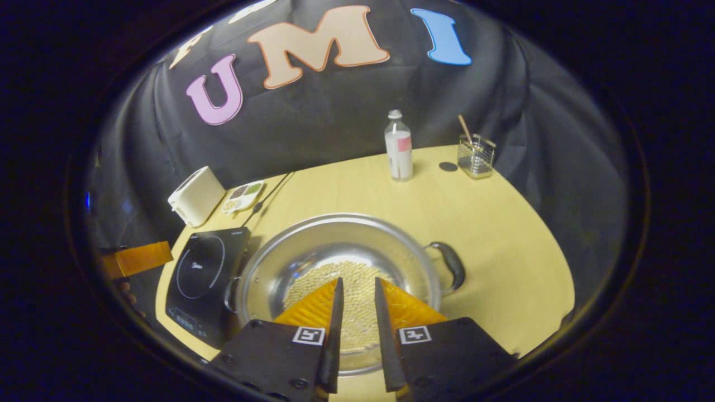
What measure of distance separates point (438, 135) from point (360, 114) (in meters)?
0.275

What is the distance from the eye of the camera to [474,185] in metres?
0.380

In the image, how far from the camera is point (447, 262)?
25.4cm

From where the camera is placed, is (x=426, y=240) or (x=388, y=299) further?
(x=426, y=240)

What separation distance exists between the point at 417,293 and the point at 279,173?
24.93 inches

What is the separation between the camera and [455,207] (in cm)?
34.5

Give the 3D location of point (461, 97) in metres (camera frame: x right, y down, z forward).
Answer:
(0.330, -0.393, 0.401)

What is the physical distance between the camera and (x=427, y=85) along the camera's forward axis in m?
0.386

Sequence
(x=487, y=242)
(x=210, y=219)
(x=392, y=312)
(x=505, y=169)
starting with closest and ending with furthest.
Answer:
1. (x=392, y=312)
2. (x=487, y=242)
3. (x=210, y=219)
4. (x=505, y=169)

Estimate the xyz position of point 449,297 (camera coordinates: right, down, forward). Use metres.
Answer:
(0.141, 0.159, 0.214)

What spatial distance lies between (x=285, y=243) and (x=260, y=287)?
0.322ft

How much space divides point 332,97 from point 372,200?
0.359 meters

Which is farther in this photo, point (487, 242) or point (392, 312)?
point (487, 242)

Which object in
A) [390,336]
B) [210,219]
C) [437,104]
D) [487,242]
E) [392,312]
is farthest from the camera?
[210,219]

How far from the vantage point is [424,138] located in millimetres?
539

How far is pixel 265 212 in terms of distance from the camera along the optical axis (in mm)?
470

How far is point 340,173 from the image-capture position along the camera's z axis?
0.544m

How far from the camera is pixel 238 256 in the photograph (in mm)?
296

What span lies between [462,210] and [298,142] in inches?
21.02

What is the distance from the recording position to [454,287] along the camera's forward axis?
8.69 inches

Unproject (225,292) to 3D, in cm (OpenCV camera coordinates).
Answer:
(-24.5, 18.2, 22.4)

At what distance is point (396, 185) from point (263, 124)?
0.482 meters
